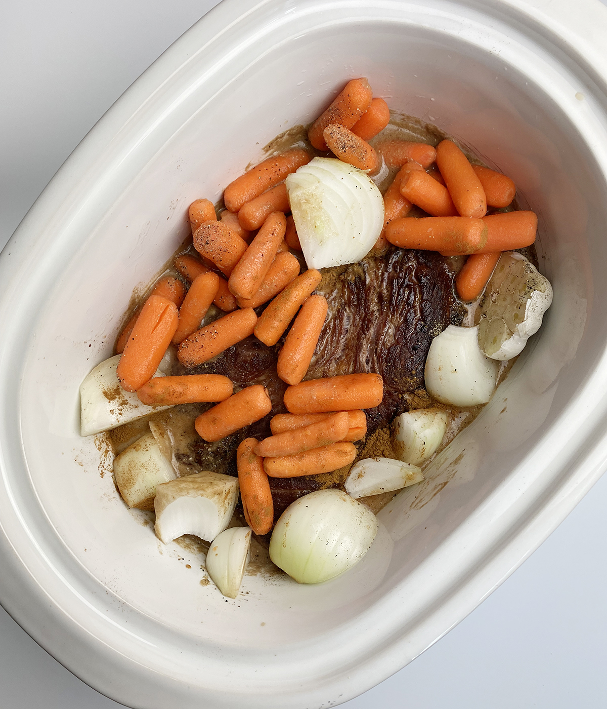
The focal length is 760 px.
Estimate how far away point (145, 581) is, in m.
0.408
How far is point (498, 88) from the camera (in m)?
0.423
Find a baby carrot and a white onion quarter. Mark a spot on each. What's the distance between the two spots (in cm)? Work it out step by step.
Baby carrot: at (147, 342), depth: about 42.7 cm
White onion quarter: at (335, 211), depth: about 43.4 cm
Difference across the image: about 12.9 cm
Depth difference = 43.4 - 42.7 = 0.7 cm
Straight-line distance = sqrt(difference across the image^2 + depth difference^2) = sqrt(12.9^2 + 0.7^2) = 12.9 cm
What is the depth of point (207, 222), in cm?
43.4
